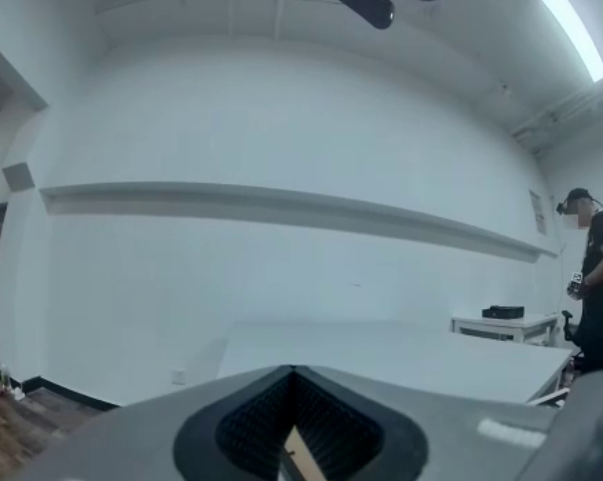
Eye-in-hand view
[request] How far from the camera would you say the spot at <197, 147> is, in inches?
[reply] 40.7 in from the camera.
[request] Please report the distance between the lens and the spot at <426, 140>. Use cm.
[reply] It's about 140.5 cm away.
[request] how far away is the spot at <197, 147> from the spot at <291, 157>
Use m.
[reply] 0.523 m
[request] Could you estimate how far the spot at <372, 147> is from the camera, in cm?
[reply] It's about 126.6 cm away.
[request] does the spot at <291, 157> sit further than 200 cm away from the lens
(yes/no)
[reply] no
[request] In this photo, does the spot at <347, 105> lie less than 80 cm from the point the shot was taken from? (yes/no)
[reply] no
